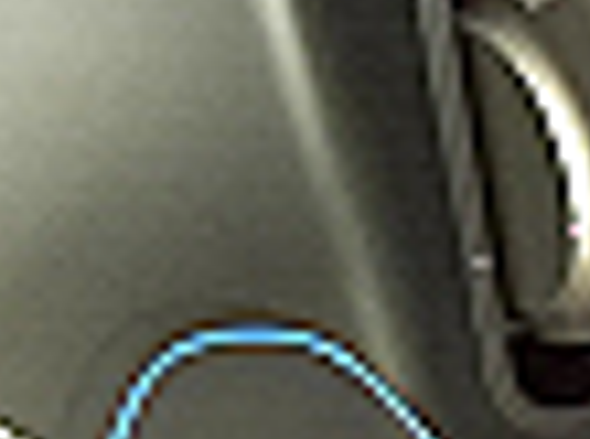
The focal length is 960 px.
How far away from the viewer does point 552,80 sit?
10.92 inches

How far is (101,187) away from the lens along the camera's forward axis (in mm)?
315

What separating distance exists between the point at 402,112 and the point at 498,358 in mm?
93

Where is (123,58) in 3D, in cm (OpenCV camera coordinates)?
(-5.2, -4.9, 31.4)

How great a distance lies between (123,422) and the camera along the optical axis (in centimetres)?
30.4

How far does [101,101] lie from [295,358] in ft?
0.347

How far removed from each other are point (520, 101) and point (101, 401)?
0.541ft

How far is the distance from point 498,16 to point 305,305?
117 millimetres

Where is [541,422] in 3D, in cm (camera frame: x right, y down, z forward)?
(9.2, 7.6, 34.5)

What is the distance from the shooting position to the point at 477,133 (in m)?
0.317

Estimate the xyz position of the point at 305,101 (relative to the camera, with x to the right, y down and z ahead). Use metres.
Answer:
(0.004, -0.038, 0.329)

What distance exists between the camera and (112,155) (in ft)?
1.033

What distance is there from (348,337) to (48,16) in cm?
14.2

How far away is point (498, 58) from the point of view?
11.50 inches

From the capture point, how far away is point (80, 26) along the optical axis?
0.310 meters

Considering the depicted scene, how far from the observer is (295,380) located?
338 millimetres

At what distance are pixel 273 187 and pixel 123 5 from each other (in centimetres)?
7.2

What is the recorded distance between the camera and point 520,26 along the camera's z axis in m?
0.288
